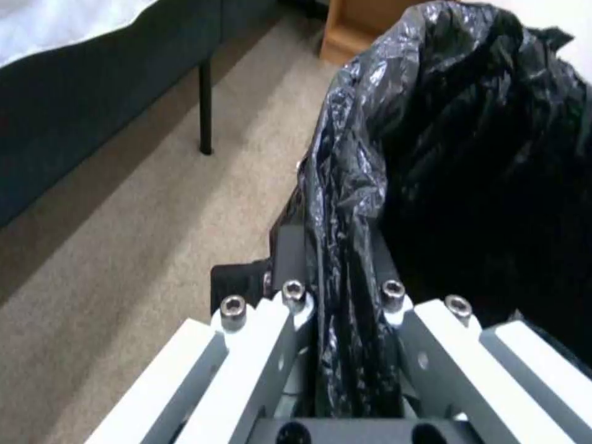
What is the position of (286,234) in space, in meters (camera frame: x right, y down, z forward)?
(-0.004, 0.004, 0.115)

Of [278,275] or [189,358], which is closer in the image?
[189,358]

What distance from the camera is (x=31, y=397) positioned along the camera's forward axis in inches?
14.26

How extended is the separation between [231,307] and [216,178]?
0.58 metres

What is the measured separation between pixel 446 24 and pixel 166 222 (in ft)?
1.69

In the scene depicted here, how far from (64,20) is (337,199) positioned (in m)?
0.21

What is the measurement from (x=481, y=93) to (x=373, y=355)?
0.14 m

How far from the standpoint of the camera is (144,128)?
68.2 centimetres

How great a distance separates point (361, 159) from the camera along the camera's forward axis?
0.11 meters

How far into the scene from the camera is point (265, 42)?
1097 mm

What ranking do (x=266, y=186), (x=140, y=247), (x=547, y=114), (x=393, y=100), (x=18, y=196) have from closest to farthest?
(x=393, y=100) < (x=547, y=114) < (x=18, y=196) < (x=140, y=247) < (x=266, y=186)

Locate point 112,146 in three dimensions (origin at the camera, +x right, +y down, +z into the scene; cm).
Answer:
(-38.6, -12.0, 63.1)

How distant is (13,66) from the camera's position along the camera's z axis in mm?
223

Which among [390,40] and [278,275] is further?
[390,40]

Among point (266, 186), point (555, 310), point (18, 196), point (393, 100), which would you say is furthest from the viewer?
point (266, 186)

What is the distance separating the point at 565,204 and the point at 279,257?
196 millimetres

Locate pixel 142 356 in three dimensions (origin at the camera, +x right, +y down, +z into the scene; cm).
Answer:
(-21.1, 13.9, 41.5)

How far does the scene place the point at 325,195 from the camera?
114mm

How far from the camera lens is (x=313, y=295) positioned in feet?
0.32

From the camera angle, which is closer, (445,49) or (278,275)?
(278,275)

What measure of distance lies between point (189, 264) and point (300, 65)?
73.3 cm

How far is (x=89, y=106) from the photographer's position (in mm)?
305

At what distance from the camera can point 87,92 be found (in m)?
0.30
